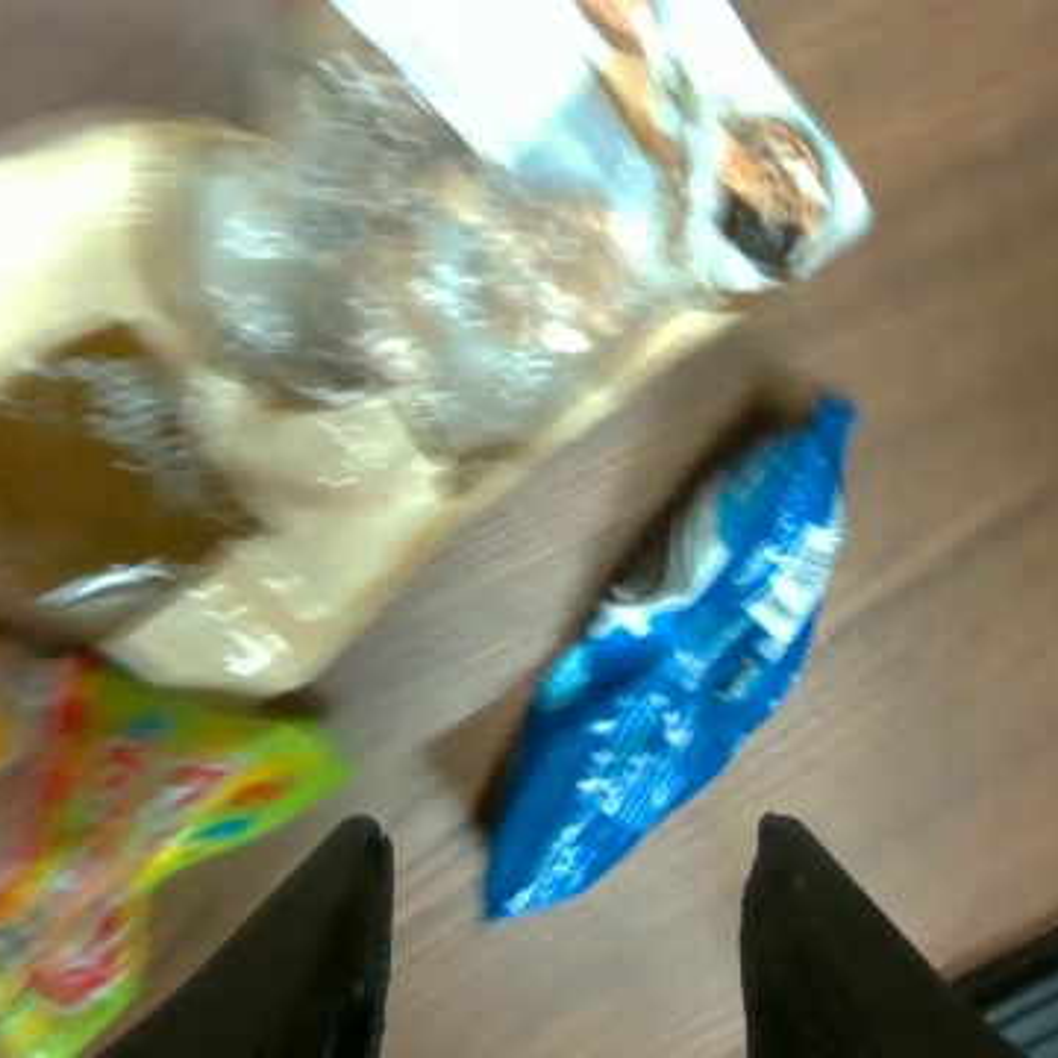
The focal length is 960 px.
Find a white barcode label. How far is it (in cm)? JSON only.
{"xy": [797, 586], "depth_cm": 26.4}
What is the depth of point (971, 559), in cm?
32.2
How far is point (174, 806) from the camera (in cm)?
25.7
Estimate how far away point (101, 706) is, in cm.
25.4
